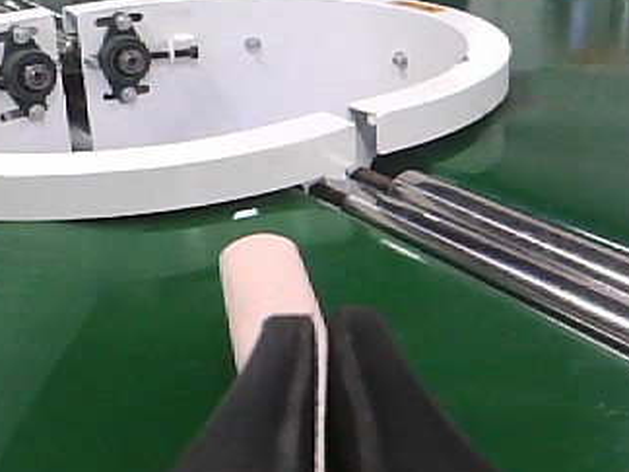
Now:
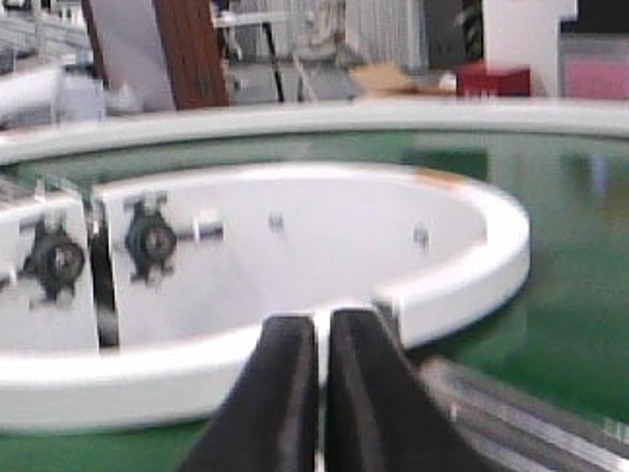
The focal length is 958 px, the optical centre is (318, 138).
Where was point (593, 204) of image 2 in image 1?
[573, 33]
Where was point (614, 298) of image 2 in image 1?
[588, 117]
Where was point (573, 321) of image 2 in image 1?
[546, 137]
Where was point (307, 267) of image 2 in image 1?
[282, 90]
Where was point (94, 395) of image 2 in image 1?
[63, 188]
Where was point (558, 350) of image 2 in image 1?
[529, 162]
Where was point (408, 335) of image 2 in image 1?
[381, 143]
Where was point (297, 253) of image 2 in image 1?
[273, 76]
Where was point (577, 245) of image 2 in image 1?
[554, 70]
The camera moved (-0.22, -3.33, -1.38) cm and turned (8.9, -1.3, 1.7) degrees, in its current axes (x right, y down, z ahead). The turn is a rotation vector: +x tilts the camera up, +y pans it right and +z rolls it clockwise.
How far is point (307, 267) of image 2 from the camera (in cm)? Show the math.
Same point in image 1: (282, 90)
Lens distortion: small
Without the rotation = (282, 90) rotated by (-8.9, 1.3, -1.7) degrees = (304, 240)
Disparity in y = 240 - 267 = -27 px
Pixels from centre = 240 - 138 = 102 px
Depth = (focal length * move down - pixels from centre * move ahead) / disparity = (958 * (-3.33) - 102 * (-1.38)) / (-27) = (-3190.14 - (-140.76)) / (-27) = -3049.38 / (-27) = 112.9 cm
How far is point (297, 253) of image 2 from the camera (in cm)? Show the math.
Same point in image 1: (273, 76)
Lens distortion: small
Without the rotation = (273, 76) rotated by (-8.9, 1.3, -1.7) degrees = (295, 226)
Disparity in y = 226 - 253 = -27 px
Pixels from centre = 226 - 138 = 88 px
Depth = (focal length * move down - pixels from centre * move ahead) / disparity = (958 * (-3.33) - 88 * (-1.38)) / (-27) = (-3190.14 - (-121.44)) / (-27) = -3068.7 / (-27) = 113.7 cm
